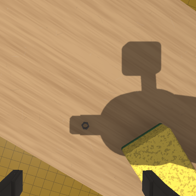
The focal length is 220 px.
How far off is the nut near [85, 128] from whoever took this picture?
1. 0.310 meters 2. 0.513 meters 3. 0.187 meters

1. 0.310 meters

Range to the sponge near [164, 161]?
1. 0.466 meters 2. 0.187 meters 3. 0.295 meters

3. 0.295 meters

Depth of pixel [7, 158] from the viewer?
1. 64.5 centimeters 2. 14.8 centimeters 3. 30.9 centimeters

3. 30.9 centimeters

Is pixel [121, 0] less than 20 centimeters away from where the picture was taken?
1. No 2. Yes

1. No

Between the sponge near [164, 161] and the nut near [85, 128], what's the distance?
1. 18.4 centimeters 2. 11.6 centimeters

2. 11.6 centimeters

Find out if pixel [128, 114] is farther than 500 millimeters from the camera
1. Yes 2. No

2. No

